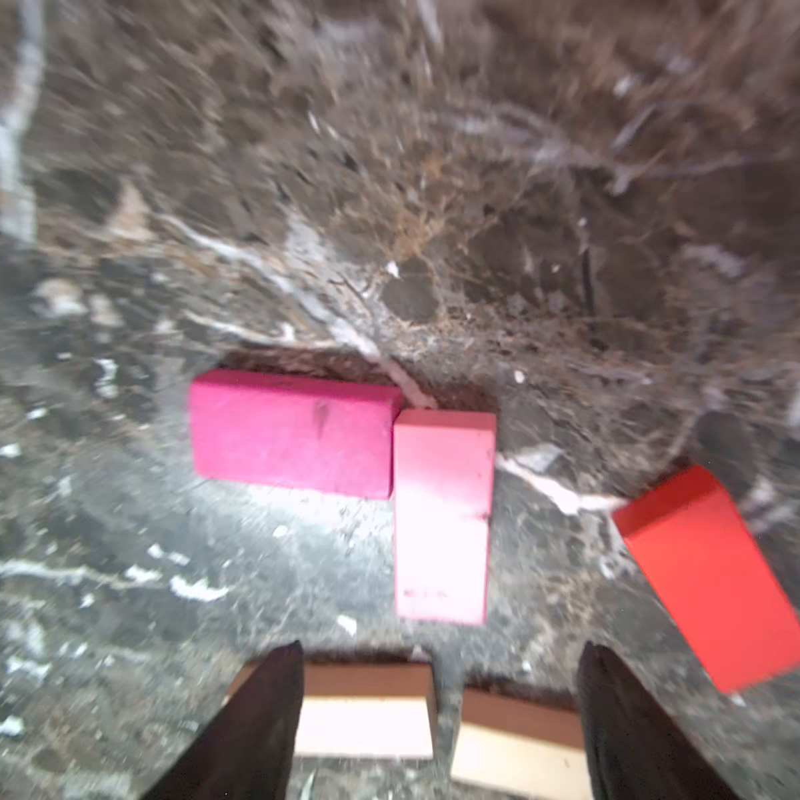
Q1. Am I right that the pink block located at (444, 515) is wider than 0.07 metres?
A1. No

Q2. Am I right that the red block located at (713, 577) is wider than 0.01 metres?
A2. Yes

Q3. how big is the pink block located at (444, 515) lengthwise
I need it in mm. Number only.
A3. 63

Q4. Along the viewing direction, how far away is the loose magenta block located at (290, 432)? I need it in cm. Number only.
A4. 12.9

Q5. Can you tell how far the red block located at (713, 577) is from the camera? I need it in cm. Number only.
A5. 12.8

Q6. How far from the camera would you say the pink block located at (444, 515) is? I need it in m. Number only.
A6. 0.131

